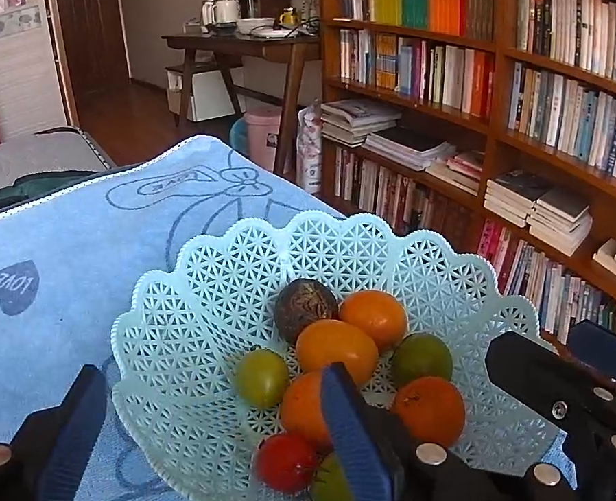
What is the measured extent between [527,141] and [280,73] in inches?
63.87

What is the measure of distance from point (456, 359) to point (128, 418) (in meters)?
0.18

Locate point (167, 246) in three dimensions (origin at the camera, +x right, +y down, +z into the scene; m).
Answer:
(-0.110, -0.003, 0.321)

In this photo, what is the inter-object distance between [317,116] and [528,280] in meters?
1.09

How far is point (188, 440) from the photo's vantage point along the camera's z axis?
15.9 cm

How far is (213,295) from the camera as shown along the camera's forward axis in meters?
0.24

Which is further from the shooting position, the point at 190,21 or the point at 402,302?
the point at 190,21

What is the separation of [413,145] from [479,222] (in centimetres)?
38.0

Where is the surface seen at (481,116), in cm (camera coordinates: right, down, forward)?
(59.1, -43.3, 127.1)

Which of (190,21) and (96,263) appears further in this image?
(190,21)

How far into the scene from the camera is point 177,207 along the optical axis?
37.0 centimetres

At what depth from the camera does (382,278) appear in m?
0.28

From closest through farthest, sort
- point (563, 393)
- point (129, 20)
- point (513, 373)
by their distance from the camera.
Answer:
point (563, 393)
point (513, 373)
point (129, 20)

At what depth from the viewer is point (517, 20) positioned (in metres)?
1.01

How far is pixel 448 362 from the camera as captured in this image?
0.693ft

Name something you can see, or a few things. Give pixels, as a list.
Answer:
- bookshelf [560,98]

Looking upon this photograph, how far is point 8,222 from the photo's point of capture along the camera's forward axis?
369 millimetres

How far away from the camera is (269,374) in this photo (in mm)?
204
